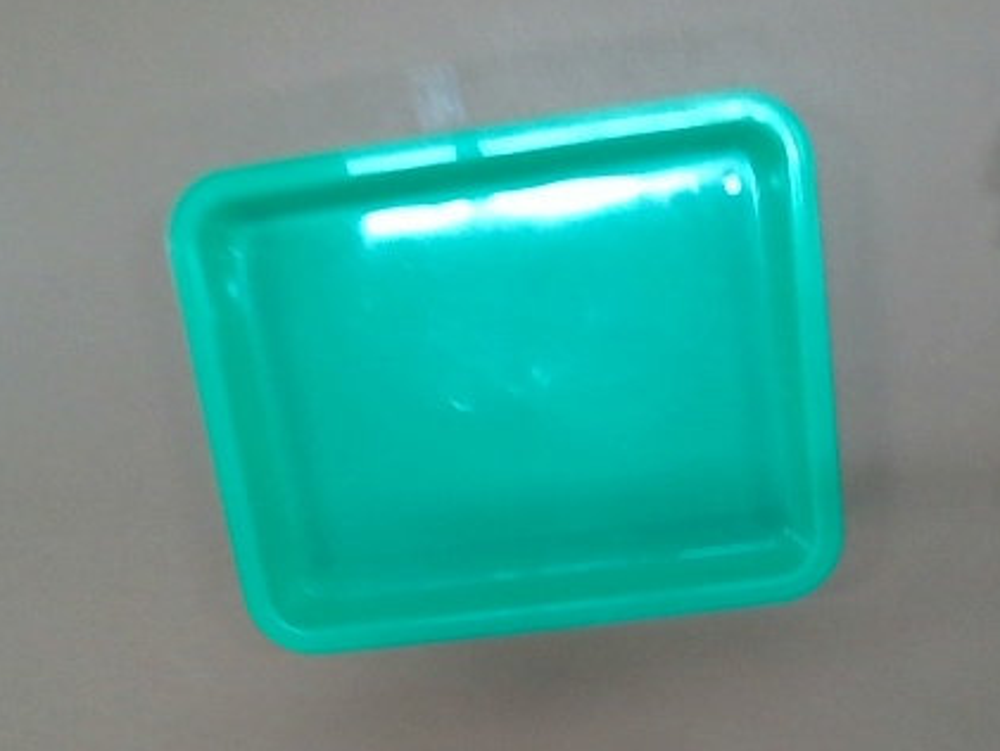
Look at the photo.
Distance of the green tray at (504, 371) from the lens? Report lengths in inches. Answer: ~20.0in
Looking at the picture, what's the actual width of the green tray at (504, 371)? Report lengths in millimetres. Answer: ~330mm
